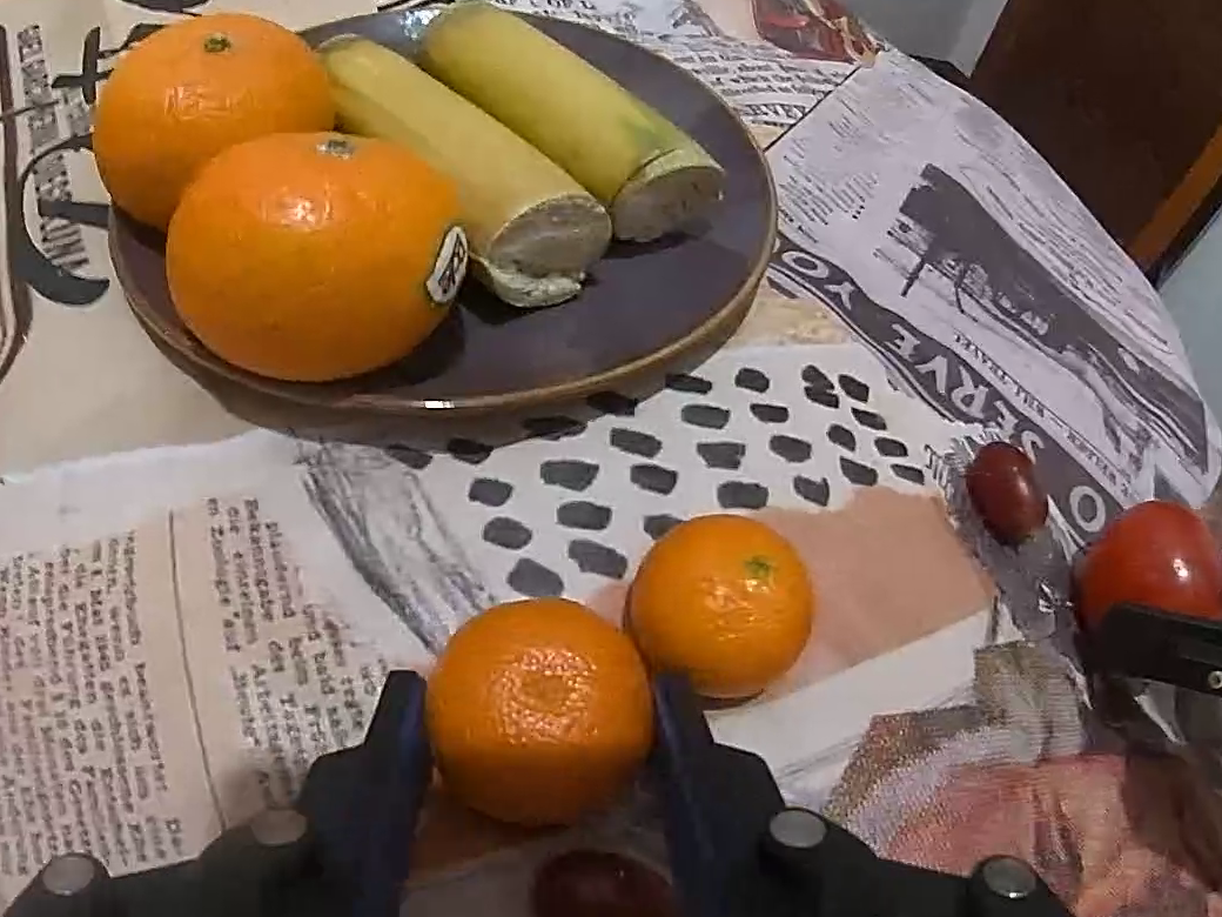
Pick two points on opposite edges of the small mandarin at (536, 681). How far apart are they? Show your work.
Actual size ≈ 3.7 cm
Endpoints: (528, 599), (551, 825)
Size in pixels = √((551 - 528)² + (825 - 599)²) = 227 px
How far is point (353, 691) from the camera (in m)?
0.12
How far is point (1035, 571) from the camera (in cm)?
16.4
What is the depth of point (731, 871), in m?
0.07
